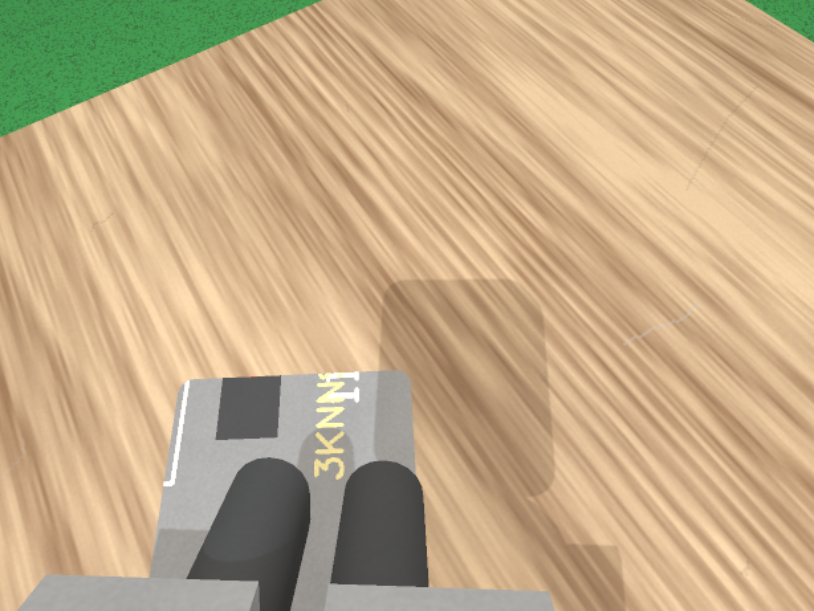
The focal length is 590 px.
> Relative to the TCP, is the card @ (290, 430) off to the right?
No
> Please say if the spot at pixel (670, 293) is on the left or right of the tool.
Right
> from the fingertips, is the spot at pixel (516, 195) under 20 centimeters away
Yes
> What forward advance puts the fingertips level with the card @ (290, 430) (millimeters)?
42 millimeters
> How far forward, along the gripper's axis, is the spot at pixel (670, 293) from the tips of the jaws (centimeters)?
6 centimeters
